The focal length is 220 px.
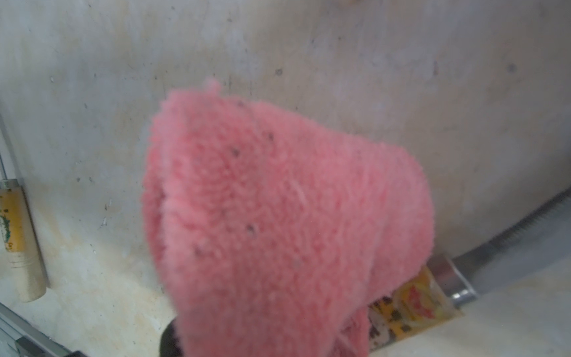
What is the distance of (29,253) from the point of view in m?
0.234

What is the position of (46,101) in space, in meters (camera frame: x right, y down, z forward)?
(-0.197, -0.059, 0.176)

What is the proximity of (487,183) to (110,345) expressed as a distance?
0.345 m

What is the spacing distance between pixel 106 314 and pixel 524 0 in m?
0.341

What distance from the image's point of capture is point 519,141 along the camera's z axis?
0.075m

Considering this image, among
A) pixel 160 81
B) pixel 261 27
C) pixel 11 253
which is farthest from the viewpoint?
pixel 11 253

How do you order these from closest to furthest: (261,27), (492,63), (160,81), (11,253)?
(492,63)
(261,27)
(160,81)
(11,253)

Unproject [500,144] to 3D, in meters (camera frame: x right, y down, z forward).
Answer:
(0.070, -0.010, 0.077)

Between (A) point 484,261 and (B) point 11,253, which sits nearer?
(A) point 484,261

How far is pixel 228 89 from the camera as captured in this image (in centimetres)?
11.1

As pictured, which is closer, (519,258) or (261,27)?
(519,258)

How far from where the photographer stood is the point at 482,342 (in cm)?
9.1

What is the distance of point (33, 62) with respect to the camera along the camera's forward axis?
172 mm

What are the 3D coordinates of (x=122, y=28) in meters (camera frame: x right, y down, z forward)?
(-0.097, -0.083, 0.130)

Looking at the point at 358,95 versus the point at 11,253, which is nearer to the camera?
the point at 358,95

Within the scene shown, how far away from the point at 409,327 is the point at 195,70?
14.6cm

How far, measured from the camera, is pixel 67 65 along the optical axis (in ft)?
0.513

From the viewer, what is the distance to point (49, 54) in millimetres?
162

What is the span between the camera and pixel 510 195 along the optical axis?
78 millimetres

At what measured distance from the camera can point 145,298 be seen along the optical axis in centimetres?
18.0

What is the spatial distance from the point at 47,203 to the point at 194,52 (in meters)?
0.231

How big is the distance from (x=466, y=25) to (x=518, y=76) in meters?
0.021

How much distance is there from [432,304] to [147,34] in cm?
18.3
